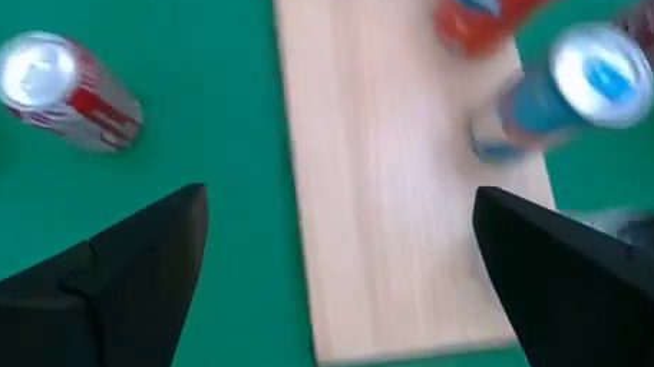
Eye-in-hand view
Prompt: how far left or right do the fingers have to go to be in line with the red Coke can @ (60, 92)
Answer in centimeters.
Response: It's 16.2 centimeters to the left.

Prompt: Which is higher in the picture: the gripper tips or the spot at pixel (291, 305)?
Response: In the picture, the gripper tips appear higher than the spot at pixel (291, 305).

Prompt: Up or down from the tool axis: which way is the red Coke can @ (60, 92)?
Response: Move down.

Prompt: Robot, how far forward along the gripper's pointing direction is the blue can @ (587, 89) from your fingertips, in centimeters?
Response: Around 13.5 centimeters to go.

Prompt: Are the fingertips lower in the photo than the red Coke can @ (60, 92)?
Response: Yes.

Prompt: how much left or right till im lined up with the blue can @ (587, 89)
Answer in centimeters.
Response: 13.7 centimeters to the right, more or less.

